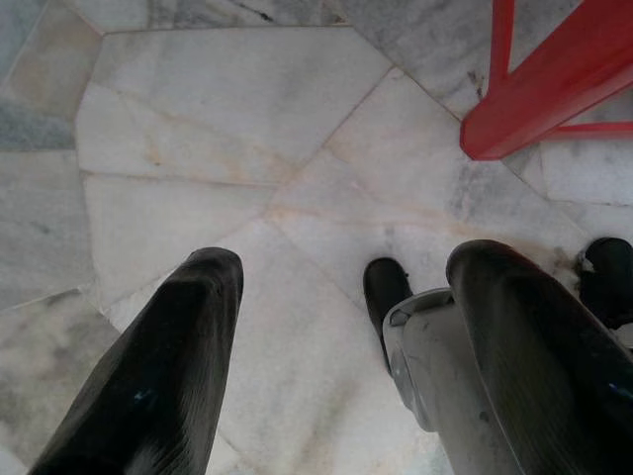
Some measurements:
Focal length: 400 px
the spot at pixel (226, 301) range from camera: 0.085 meters
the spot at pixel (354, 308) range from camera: 0.631 meters
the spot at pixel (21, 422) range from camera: 0.705 meters
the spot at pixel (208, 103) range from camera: 0.649 meters
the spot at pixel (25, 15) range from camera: 0.680 meters
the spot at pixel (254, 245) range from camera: 0.647 meters
